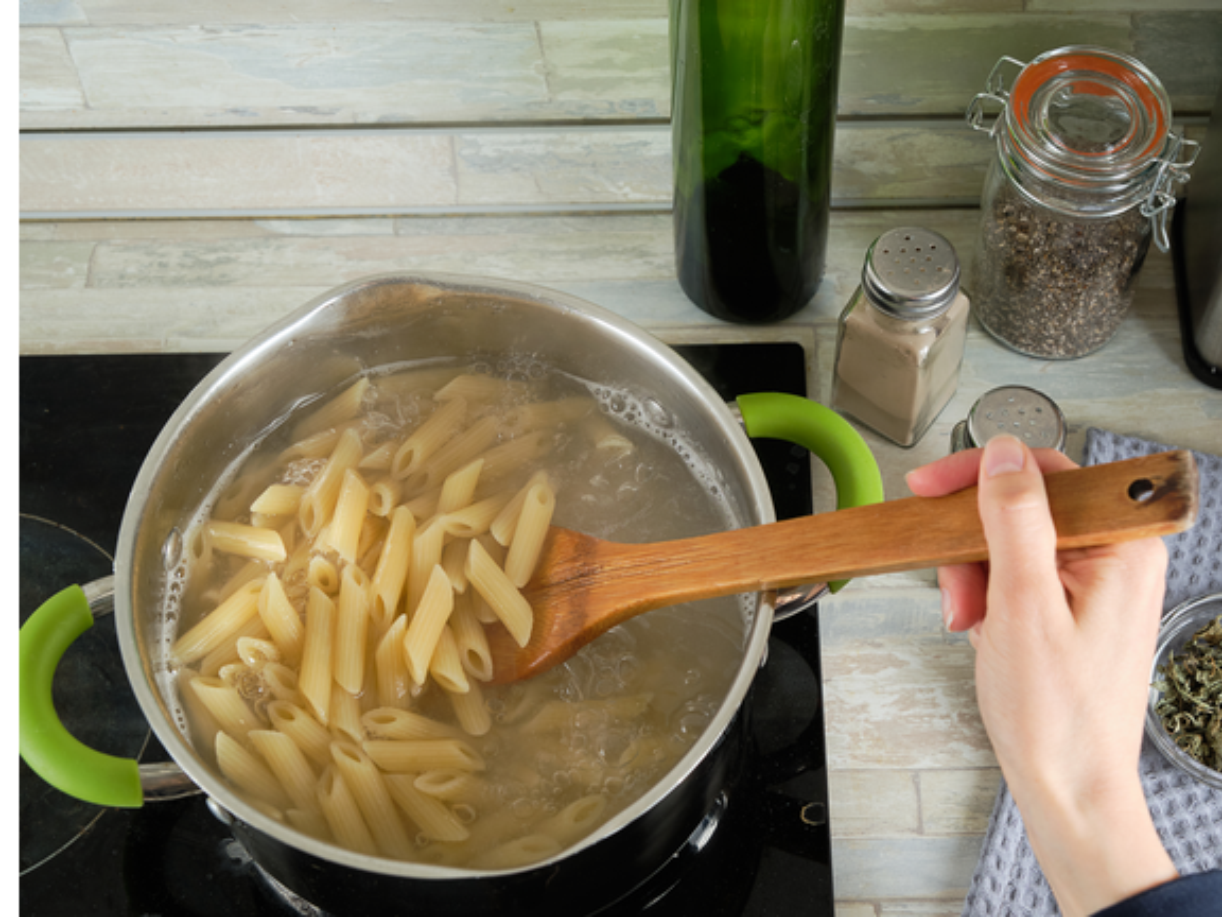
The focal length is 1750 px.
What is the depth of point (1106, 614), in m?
0.607
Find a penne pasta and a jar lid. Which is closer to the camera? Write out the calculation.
Penne pasta: at (319, 656), depth ≈ 66.1 cm
Jar lid: at (1089, 124), depth ≈ 73.8 cm
Depths: 66.1 < 73.8
Closer: penne pasta
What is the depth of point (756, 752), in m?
0.710
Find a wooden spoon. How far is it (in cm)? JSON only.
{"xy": [817, 552], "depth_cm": 61.9}
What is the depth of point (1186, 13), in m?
0.784
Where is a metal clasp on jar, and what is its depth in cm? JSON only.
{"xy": [1165, 185], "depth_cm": 75.1}
